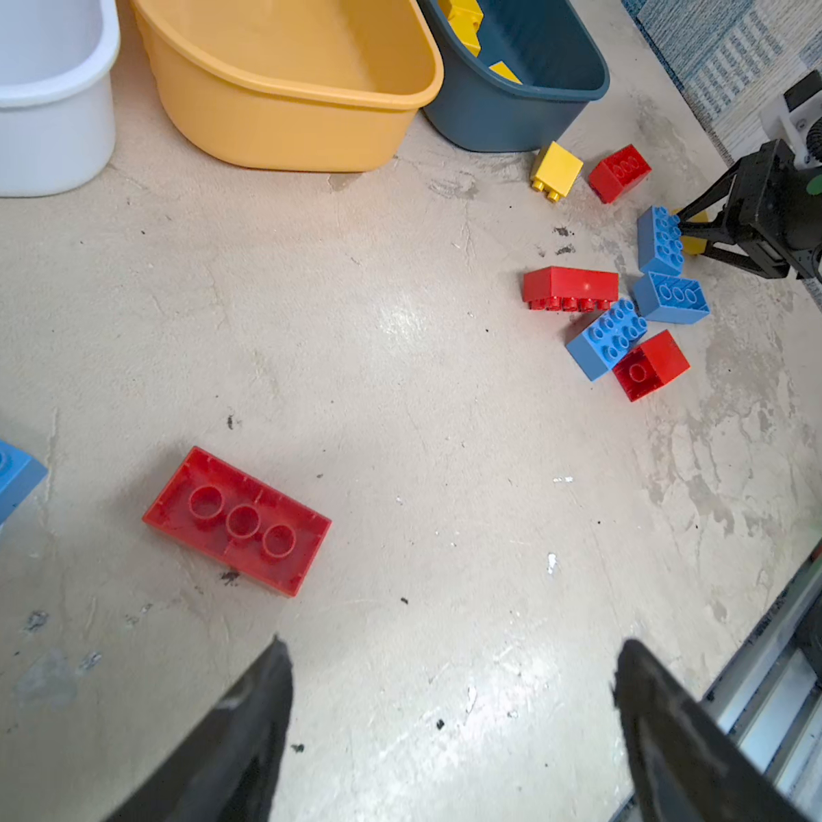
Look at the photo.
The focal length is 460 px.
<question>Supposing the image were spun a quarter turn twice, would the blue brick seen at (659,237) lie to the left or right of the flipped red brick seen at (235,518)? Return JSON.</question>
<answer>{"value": "left"}</answer>
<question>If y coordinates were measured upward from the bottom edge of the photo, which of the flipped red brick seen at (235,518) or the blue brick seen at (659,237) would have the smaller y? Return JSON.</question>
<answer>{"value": "the flipped red brick"}</answer>
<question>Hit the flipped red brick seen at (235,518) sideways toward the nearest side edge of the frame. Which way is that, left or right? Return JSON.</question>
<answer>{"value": "left"}</answer>
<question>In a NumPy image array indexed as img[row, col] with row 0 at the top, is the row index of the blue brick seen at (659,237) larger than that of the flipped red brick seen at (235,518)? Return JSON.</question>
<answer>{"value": "no"}</answer>
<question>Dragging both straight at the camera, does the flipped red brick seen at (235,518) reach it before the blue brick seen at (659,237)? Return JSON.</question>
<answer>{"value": "yes"}</answer>
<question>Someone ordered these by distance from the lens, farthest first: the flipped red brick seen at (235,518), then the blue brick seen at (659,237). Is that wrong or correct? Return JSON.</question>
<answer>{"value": "wrong"}</answer>
